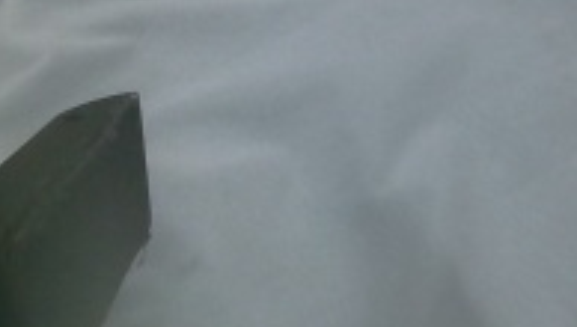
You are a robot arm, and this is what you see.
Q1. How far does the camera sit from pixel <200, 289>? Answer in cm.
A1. 18.0

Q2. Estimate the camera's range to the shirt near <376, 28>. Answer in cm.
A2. 22.2

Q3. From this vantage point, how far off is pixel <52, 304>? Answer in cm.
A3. 7.6

